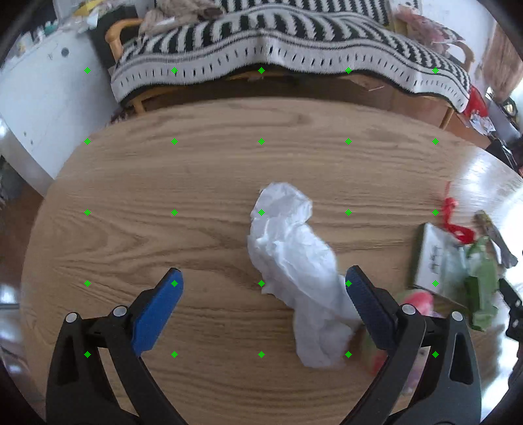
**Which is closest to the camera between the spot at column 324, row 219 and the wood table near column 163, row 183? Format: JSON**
{"value": "spot at column 324, row 219"}

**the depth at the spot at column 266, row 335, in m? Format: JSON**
{"value_m": 0.116}

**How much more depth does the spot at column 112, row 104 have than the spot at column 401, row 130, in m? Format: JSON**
{"value_m": 0.756}

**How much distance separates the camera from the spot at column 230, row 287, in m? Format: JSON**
{"value_m": 0.133}

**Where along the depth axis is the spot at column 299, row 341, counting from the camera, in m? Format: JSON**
{"value_m": 0.102}

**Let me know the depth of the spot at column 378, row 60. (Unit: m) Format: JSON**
{"value_m": 0.483}

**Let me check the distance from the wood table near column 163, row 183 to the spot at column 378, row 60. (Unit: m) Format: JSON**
{"value_m": 0.794}

